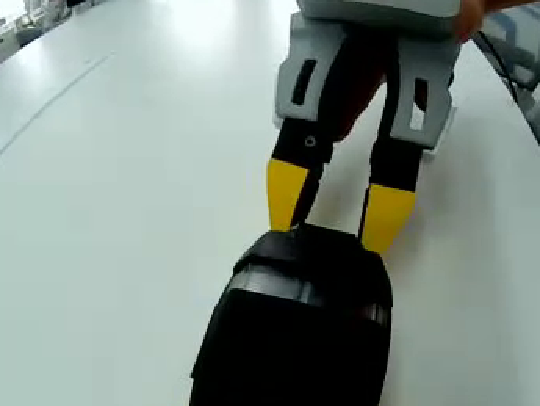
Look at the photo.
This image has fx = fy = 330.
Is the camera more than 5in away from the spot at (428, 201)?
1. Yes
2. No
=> 1.
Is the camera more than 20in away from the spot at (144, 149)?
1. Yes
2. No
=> 2.
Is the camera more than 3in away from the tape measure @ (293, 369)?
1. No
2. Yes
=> 1.
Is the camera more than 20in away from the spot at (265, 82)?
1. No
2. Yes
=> 1.
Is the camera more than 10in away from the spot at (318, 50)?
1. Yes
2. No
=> 2.
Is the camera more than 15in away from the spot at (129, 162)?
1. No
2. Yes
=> 1.
